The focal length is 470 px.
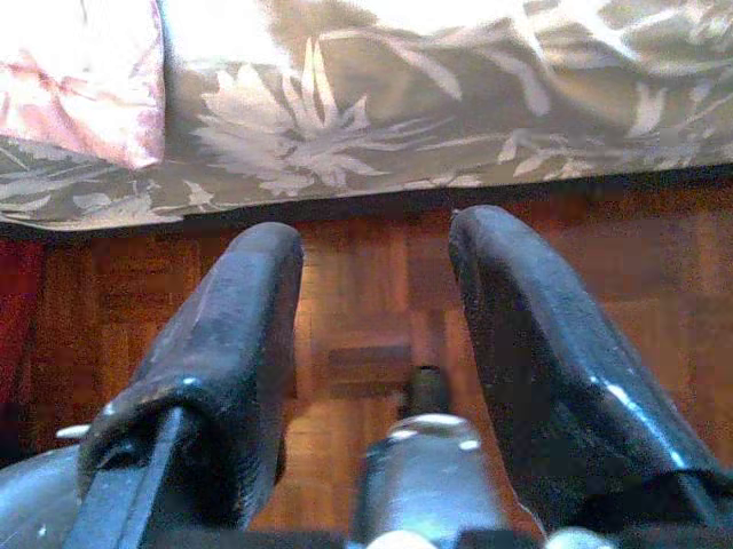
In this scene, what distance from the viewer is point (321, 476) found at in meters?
0.710

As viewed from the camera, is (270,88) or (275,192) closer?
(270,88)

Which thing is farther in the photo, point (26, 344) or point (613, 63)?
point (26, 344)

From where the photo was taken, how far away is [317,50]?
12.25 inches

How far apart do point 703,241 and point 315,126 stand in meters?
0.632

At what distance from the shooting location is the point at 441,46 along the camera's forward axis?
301mm

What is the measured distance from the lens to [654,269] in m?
0.675

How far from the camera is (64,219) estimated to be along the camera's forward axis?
1.728 ft

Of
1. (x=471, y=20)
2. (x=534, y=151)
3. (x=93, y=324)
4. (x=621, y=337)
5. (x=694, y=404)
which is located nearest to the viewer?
(x=621, y=337)

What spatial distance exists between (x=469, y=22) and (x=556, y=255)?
274 mm

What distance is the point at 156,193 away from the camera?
0.497 meters

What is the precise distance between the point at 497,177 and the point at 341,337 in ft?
1.160

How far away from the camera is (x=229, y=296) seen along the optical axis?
0.065 meters

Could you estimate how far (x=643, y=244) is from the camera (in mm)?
677

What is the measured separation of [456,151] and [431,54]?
0.132 m

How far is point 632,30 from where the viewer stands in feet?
1.007

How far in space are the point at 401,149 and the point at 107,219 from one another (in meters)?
0.367

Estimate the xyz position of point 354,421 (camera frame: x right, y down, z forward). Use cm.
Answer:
(-1.2, 23.6, 70.8)

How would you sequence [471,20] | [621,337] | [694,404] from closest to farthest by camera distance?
[621,337] → [471,20] → [694,404]

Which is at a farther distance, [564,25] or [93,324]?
[93,324]

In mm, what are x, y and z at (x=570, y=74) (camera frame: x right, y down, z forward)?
(153, -144, 330)

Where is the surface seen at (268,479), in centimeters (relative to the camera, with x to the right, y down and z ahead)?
(-1.5, 3.3, 7.1)

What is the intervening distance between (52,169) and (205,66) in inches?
8.63
